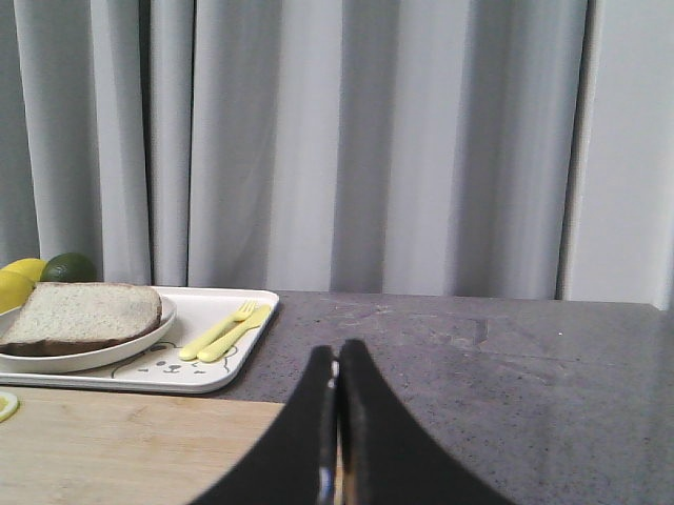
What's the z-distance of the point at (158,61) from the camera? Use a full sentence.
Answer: The distance from the camera to the point at (158,61) is 723mm.
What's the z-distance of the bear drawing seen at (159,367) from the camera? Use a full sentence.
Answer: The distance from the camera to the bear drawing seen at (159,367) is 526mm.
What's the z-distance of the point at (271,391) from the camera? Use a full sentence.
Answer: The distance from the camera to the point at (271,391) is 487mm.
